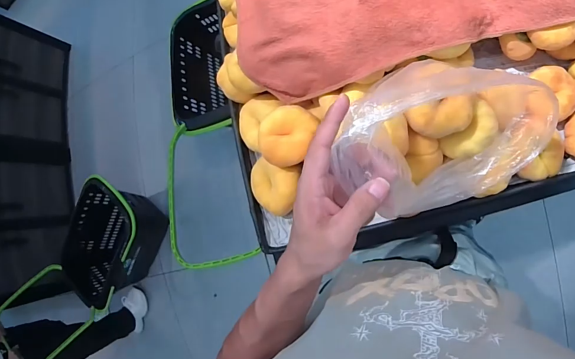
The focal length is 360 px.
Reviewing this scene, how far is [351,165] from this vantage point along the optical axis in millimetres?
295

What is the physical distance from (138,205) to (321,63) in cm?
147.1

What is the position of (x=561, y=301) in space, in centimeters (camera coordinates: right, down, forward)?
(109.0, 51.4, 110.3)

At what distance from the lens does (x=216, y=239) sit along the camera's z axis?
5.667ft

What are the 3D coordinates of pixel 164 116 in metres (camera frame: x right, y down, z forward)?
(-0.694, -0.341, 1.896)

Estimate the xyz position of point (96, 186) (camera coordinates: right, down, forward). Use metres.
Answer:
(-0.864, 0.022, 1.452)

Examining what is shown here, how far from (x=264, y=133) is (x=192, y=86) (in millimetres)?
969

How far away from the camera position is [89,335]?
171.9 cm

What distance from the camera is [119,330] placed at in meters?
1.748

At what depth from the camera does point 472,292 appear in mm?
311

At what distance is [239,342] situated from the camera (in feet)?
1.209

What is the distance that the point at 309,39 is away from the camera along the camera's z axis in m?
0.396

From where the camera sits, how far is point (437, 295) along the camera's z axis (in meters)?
0.304

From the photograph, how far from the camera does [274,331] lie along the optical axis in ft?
1.141
